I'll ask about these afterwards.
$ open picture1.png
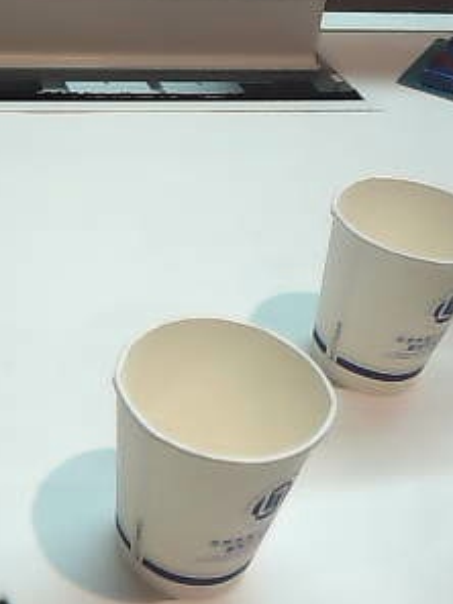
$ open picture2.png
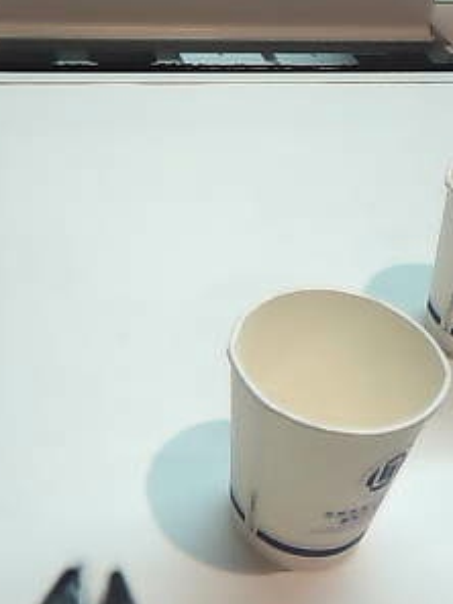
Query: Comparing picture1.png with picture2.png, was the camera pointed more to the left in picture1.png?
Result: No
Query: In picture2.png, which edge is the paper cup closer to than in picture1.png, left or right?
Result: Right
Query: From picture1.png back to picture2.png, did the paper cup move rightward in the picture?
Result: Yes
